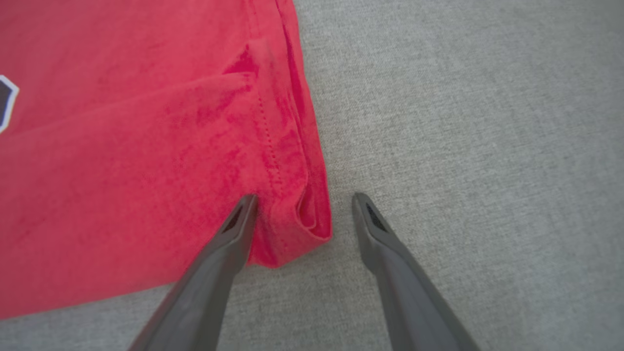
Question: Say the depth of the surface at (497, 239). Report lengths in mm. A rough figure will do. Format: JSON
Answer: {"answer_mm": 97}

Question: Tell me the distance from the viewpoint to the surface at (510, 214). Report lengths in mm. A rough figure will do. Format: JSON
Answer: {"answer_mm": 99}

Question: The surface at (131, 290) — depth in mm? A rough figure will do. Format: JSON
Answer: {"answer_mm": 99}

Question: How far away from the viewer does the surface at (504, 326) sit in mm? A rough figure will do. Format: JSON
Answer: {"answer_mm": 90}

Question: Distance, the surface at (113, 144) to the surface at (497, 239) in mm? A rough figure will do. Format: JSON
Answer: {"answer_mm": 173}

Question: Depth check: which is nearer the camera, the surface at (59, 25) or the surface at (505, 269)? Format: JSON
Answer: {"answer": "surface at (505, 269)"}

